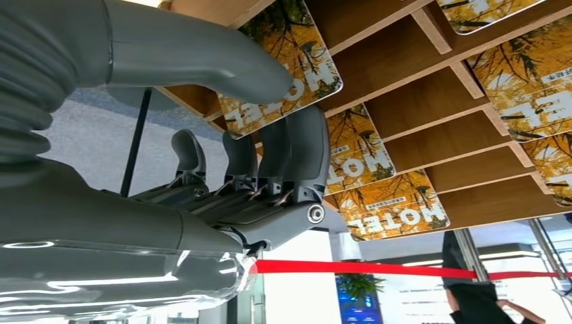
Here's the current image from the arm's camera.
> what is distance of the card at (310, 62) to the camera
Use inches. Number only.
4.7
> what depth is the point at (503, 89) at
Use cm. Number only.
12.4
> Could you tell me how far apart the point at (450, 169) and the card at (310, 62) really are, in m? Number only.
0.114
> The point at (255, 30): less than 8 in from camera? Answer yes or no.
Yes
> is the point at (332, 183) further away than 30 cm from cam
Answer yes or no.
No
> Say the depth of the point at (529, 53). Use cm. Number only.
12.0
